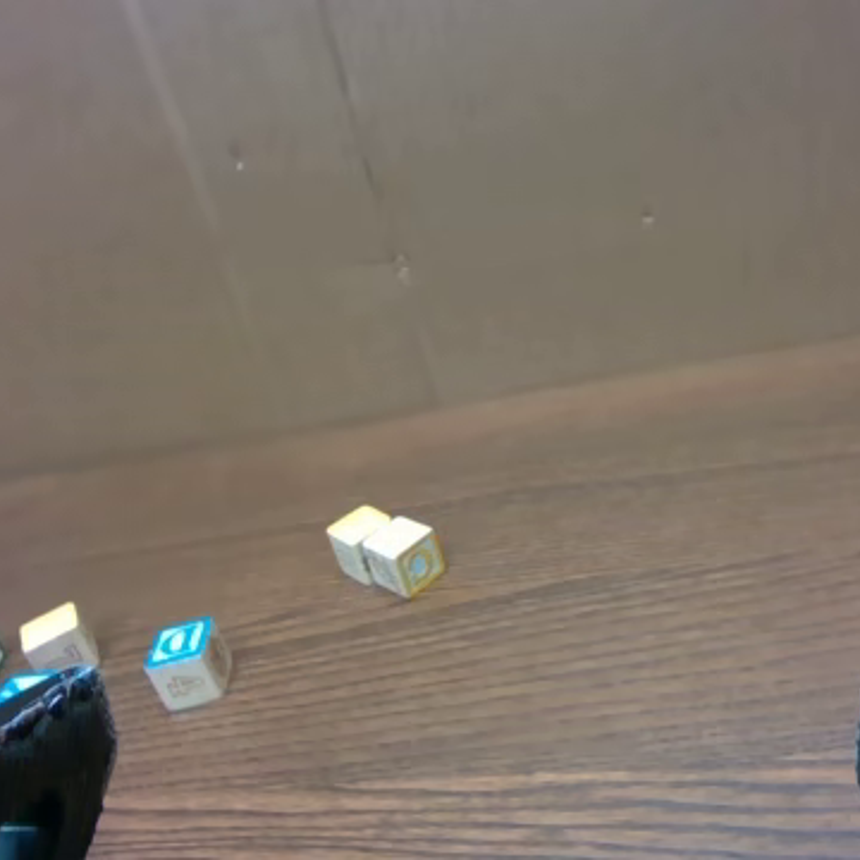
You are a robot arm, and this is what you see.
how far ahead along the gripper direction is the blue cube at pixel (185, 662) Roughly 0.224 m ahead of the tips.
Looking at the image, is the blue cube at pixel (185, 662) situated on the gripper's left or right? Confirmed: left.
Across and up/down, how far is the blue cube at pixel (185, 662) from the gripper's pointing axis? The gripper should go 0.147 m to the left and 0.192 m down.
